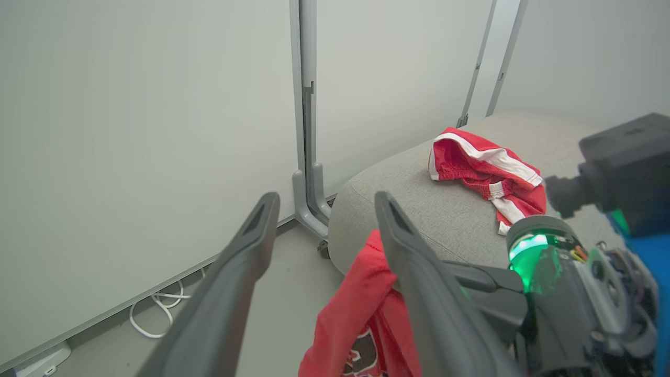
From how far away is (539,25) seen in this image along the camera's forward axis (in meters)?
1.017

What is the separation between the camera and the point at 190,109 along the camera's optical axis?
52.4cm

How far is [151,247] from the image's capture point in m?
0.578

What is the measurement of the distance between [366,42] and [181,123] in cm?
56.3

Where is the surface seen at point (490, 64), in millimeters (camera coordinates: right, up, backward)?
(783, 594, -1275)

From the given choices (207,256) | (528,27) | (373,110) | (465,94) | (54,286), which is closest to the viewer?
(54,286)

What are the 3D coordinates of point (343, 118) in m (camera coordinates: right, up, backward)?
(0.026, 0.206, -0.840)

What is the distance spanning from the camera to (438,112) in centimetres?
126.9

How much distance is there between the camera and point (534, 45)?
1.059 meters

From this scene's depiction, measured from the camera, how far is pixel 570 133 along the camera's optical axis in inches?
28.82

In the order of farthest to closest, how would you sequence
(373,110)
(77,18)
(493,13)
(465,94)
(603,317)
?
(465,94)
(493,13)
(373,110)
(77,18)
(603,317)

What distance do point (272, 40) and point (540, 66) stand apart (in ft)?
3.761

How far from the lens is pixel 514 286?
11.5 centimetres

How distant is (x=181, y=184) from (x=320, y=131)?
0.412 metres

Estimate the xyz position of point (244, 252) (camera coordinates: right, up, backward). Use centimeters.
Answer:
(-2.7, -2.1, -7.5)

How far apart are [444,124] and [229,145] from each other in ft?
3.738

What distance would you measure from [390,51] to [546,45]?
28.54 inches

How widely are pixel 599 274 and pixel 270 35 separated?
25.68 inches

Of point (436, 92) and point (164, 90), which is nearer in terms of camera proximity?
point (164, 90)

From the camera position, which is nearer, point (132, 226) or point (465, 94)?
point (132, 226)

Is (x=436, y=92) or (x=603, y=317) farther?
(x=436, y=92)

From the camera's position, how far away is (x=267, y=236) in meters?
0.085

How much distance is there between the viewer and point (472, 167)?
1.582 feet
